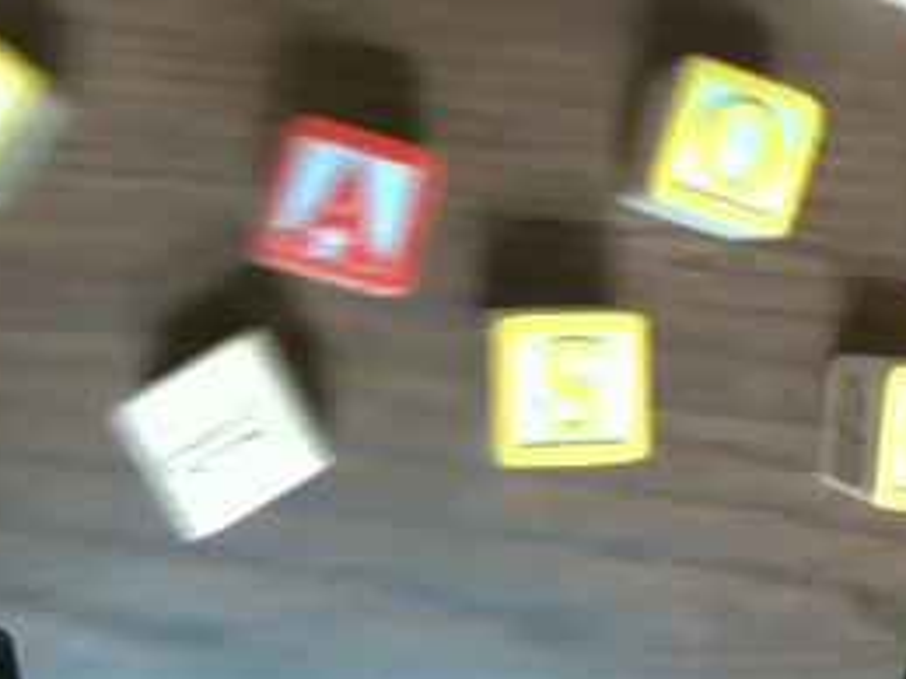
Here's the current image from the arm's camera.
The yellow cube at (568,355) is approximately 3.1 centimetres in width.
